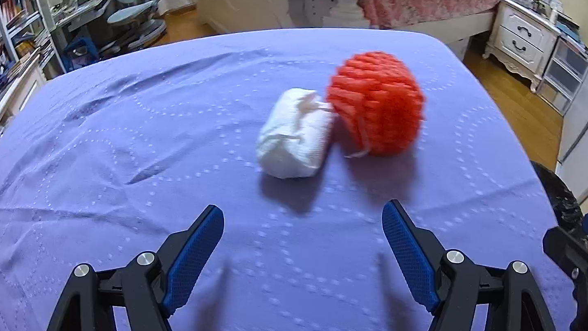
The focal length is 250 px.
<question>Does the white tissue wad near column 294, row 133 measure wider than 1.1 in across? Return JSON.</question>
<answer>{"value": true}</answer>
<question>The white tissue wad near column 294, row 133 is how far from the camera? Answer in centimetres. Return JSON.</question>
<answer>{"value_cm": 13.8}</answer>
